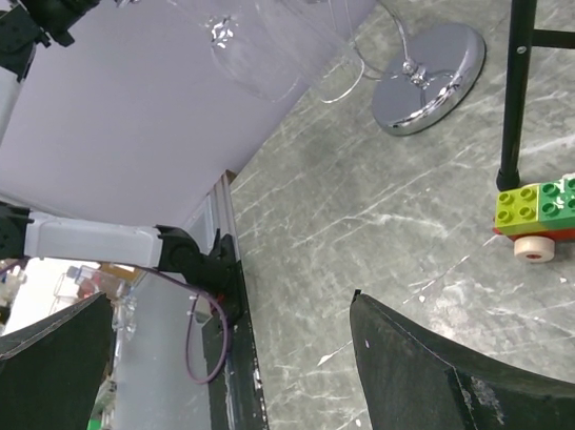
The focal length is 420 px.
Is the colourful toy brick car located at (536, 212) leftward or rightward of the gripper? Right.
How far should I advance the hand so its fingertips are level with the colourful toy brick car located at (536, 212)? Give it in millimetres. 142 millimetres.
